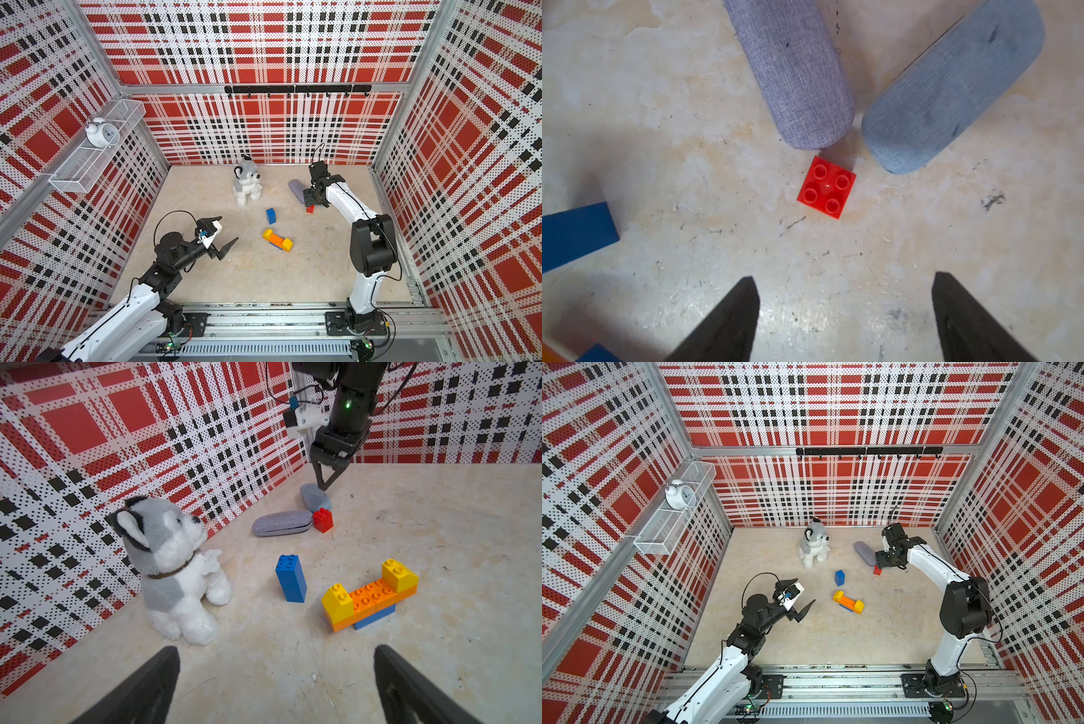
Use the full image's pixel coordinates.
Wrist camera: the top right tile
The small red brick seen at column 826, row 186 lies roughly 3.3 inches from the fingertips.
